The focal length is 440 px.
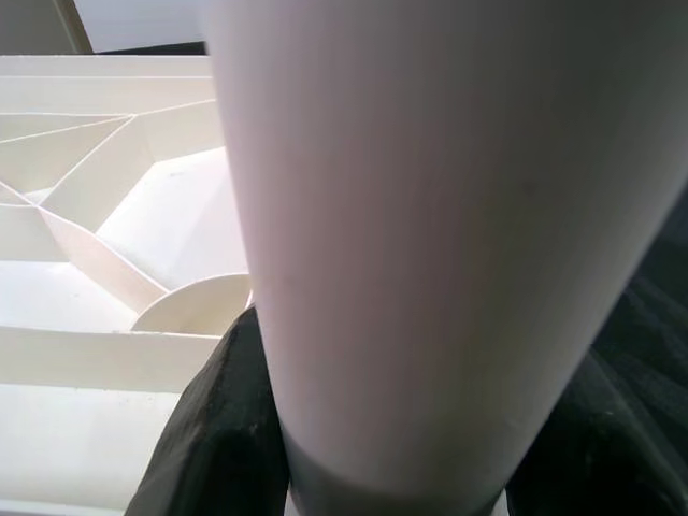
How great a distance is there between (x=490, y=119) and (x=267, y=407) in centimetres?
4.6

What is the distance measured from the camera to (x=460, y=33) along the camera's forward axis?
3.8cm

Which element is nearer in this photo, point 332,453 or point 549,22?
point 549,22

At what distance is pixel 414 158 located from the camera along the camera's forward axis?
0.044 m

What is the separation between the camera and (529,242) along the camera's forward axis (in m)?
0.047

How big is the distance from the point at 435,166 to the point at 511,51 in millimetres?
12

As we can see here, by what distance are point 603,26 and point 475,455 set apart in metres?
0.049

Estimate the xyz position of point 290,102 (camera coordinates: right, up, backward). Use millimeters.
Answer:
(-5, 16, -45)

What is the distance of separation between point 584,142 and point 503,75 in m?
0.010

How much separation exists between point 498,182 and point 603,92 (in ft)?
0.038

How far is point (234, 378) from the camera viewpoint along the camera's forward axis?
6.1 centimetres

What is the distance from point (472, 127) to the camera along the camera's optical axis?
0.041 metres

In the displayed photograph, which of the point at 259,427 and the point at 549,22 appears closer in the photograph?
the point at 549,22

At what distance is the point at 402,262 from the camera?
0.164 feet

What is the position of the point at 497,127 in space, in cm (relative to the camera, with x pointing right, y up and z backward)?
(1.5, 1.2, -4.1)

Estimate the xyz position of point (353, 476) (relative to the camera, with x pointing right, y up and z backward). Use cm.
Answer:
(0.1, -3.0, -5.7)

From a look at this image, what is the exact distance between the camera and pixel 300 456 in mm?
61

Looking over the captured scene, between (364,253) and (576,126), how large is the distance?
0.025 metres

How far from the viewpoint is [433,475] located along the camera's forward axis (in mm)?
56

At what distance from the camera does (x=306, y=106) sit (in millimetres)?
44
